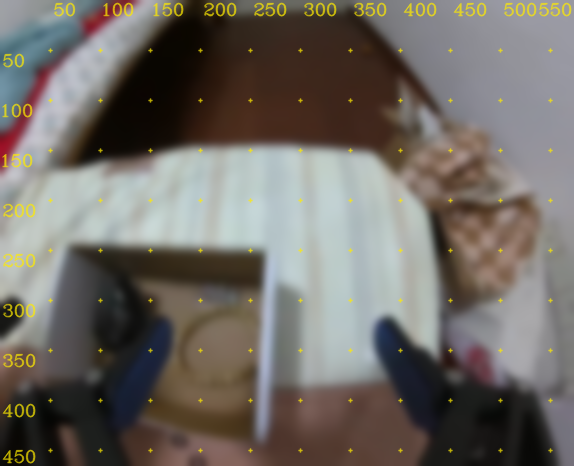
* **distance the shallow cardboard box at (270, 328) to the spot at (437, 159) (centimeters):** 52.9
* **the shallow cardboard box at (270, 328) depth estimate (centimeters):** 14.7
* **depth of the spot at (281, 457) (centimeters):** 16.4
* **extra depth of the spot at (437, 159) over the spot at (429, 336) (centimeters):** 29.9
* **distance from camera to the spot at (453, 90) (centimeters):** 76.5
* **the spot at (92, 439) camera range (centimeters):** 3.7
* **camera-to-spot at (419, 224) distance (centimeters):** 24.2
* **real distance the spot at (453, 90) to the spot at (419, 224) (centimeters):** 88.2
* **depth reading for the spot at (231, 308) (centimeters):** 21.4
